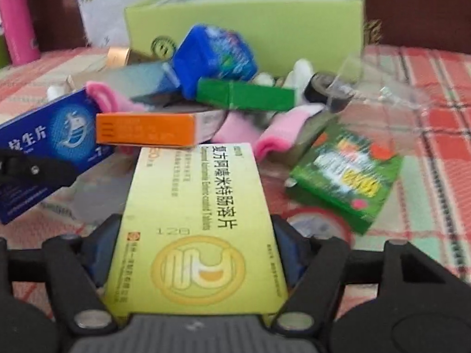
Moving the green packet over to the green box near (246, 95) requires a horizontal shift in the frame to the left.
the depth move for the green box near (246, 95) to reach the pale yellow box near (192, 221), relative to the camera, is closer
The way the green box near (246, 95) must go, vertically in the frame, to land at the green packet is down.
